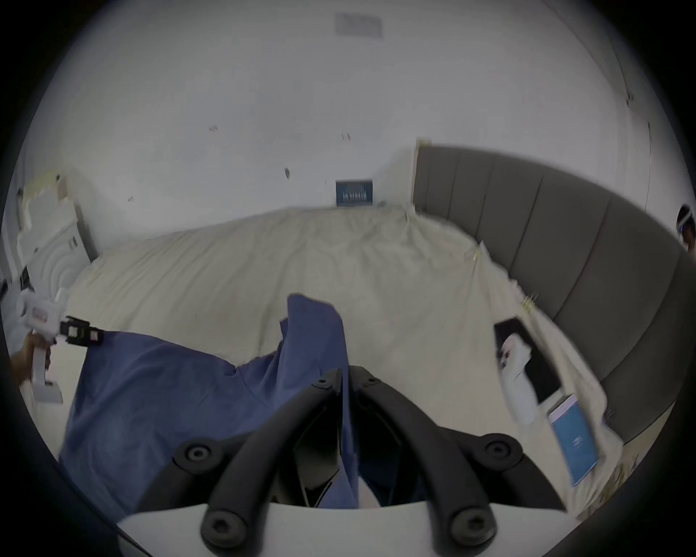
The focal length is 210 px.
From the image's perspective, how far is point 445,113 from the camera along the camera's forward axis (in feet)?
2.441

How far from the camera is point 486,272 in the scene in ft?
1.299

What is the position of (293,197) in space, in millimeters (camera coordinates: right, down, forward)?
(-260, -388, 911)

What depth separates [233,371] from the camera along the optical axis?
24.8 centimetres

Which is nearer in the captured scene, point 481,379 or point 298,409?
point 298,409

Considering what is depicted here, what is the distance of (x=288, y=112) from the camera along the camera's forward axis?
0.683 m

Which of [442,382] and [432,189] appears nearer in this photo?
[442,382]

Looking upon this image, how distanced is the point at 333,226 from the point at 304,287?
1.059ft

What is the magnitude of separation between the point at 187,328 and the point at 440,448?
1.451 ft

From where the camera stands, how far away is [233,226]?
0.764 metres

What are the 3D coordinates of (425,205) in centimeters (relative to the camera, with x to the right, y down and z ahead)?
(31.2, -29.8, 76.1)

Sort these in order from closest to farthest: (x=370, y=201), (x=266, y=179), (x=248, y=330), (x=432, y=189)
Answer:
(x=248, y=330)
(x=432, y=189)
(x=266, y=179)
(x=370, y=201)

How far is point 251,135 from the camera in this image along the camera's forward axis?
707 mm

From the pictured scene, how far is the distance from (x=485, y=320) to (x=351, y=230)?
45.9 centimetres

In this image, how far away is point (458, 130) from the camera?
79.8 cm

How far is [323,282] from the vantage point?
0.422 m

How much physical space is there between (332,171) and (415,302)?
2.533 feet

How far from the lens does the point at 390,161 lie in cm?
87.7

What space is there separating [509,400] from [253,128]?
1.162 metres

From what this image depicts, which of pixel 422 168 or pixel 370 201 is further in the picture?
pixel 370 201

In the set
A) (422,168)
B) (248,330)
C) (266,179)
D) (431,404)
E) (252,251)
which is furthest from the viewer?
(266,179)

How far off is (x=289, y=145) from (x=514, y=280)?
96.0cm

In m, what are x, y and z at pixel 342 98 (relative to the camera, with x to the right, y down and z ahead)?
(-0.027, -0.795, 0.679)
